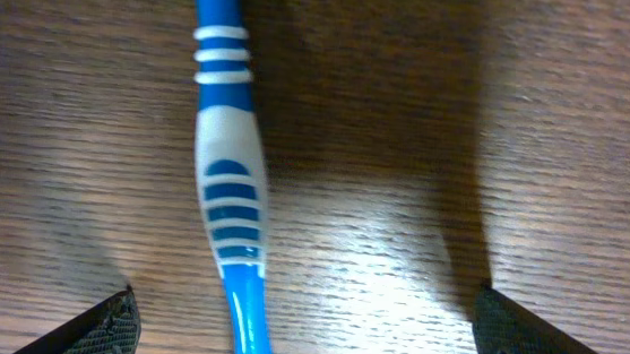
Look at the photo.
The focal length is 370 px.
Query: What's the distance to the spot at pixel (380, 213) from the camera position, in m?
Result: Approximately 0.085 m.
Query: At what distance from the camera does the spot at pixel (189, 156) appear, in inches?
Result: Approximately 3.0 in.
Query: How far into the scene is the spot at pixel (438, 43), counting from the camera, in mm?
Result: Approximately 69 mm.
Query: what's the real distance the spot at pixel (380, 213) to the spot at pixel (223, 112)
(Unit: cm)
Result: Approximately 4.2 cm.
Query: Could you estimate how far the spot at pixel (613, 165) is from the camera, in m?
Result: Approximately 0.082 m.
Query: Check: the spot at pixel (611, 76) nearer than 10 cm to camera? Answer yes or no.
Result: Yes.
